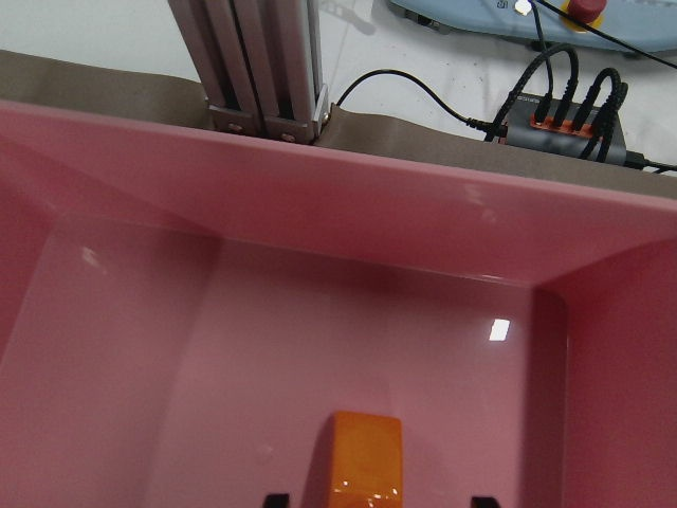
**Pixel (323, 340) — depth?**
0.266 m

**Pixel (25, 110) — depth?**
0.199 m

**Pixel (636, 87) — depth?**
0.445 m

